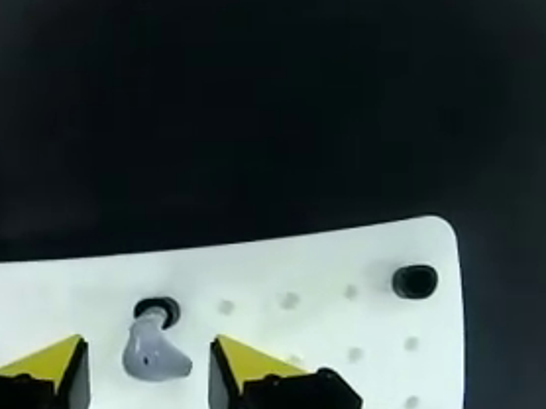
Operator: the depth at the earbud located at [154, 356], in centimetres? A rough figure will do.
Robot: 9 cm
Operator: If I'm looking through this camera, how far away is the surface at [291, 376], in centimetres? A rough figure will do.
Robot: 9 cm
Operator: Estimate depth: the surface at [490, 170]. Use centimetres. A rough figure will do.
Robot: 14 cm
